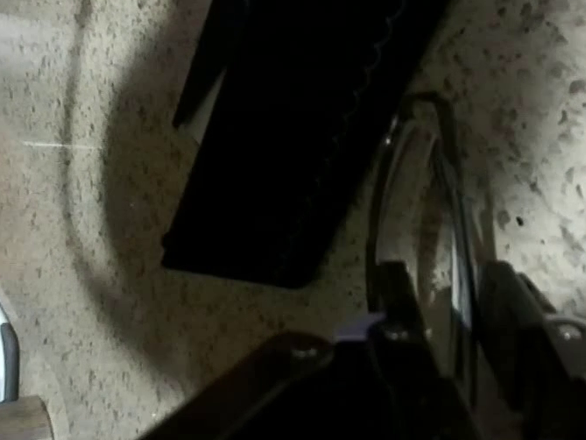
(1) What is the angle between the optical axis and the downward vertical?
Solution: 53 degrees
